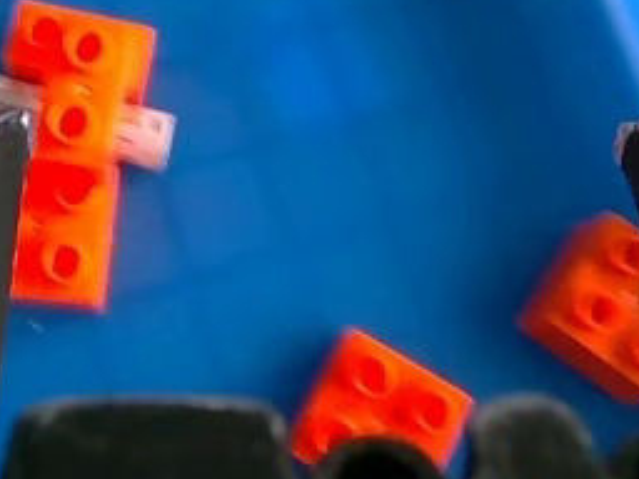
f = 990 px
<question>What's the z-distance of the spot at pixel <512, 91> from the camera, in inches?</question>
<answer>9.7 in</answer>
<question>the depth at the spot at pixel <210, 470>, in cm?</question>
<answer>5.2 cm</answer>
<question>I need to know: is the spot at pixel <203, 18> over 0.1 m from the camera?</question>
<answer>yep</answer>
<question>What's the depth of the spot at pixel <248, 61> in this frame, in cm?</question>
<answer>23.7 cm</answer>
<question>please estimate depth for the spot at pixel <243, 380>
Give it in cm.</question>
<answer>21.9 cm</answer>
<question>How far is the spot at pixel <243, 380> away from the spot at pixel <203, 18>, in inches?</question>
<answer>3.4 in</answer>
